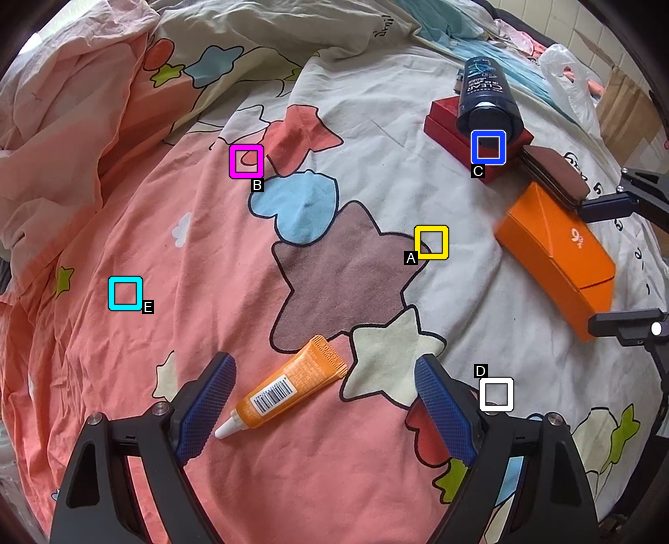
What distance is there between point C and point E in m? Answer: 0.258
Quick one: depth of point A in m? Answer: 0.140
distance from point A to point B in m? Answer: 0.143
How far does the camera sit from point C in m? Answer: 0.120
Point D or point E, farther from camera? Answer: point E
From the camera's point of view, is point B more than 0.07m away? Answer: Yep
